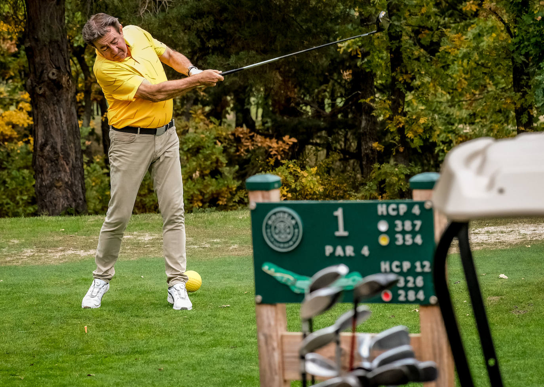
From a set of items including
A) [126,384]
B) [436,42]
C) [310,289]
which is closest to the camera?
[310,289]

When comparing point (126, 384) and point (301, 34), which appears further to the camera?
point (301, 34)

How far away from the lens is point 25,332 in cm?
851

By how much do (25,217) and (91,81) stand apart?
16.4m

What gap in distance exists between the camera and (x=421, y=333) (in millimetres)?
4738

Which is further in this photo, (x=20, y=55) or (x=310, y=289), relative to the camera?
(x=20, y=55)

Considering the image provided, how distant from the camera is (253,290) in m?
10.5

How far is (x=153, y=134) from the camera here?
924 cm

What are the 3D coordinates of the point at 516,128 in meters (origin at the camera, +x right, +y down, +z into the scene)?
(4.87, -1.30, 27.30)

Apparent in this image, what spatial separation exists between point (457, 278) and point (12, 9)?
1673cm

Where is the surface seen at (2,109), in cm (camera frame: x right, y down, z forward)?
(-660, -206, 3359)

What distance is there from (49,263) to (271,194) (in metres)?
9.54

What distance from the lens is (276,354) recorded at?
4984 millimetres

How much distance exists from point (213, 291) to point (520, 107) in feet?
54.2

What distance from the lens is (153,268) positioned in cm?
1309

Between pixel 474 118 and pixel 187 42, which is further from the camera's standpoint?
pixel 474 118

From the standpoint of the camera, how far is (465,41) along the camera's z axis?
27297mm

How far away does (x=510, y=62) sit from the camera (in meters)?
26.7

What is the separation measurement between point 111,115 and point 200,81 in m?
0.75

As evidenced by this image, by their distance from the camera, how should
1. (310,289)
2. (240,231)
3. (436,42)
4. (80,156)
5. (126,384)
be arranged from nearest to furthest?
(310,289)
(126,384)
(240,231)
(80,156)
(436,42)

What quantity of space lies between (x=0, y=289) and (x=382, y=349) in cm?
745

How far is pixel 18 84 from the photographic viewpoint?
36031mm

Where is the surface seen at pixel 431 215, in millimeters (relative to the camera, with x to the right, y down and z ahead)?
(538, 73, 4629)
